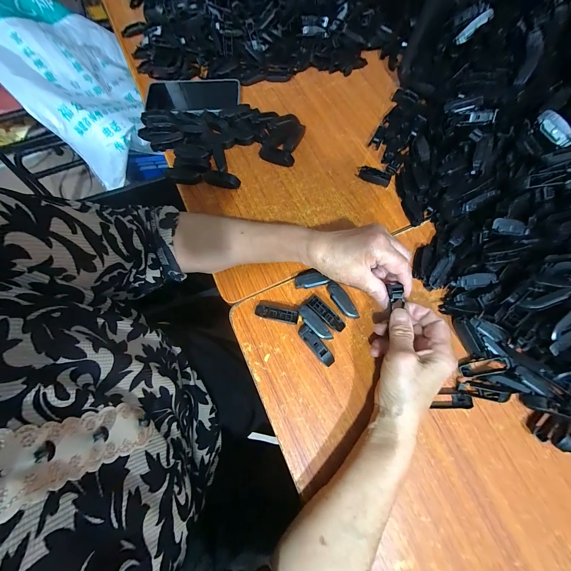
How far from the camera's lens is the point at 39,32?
66.3cm

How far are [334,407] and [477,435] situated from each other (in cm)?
17.2

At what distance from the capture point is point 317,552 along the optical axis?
219 millimetres

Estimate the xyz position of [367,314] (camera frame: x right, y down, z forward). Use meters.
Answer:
(0.110, 0.039, 0.329)

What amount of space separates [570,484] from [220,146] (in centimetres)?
63.4

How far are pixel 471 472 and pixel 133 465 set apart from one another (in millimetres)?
352

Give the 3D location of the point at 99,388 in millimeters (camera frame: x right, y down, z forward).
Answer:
(-159, 88, 210)

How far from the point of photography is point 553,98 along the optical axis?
0.310 m

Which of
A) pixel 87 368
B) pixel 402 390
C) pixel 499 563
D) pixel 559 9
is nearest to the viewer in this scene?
pixel 87 368

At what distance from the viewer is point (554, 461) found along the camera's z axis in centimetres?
28.4

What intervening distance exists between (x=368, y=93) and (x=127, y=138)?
0.650 metres

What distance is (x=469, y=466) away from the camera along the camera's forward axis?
282mm

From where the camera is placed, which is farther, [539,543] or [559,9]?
[559,9]

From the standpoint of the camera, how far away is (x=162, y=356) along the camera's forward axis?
0.927 feet

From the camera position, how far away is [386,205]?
38.3cm

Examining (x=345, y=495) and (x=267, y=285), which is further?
(x=267, y=285)

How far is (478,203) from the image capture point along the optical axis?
0.327 meters

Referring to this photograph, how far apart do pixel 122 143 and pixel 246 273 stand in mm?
650

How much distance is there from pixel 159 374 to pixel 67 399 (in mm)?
83

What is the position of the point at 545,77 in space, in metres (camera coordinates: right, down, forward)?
(0.351, -0.281, 0.332)

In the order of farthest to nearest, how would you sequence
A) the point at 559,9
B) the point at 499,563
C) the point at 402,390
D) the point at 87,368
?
1. the point at 559,9
2. the point at 499,563
3. the point at 402,390
4. the point at 87,368

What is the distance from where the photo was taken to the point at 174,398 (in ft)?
0.890

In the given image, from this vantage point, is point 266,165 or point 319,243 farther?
point 266,165
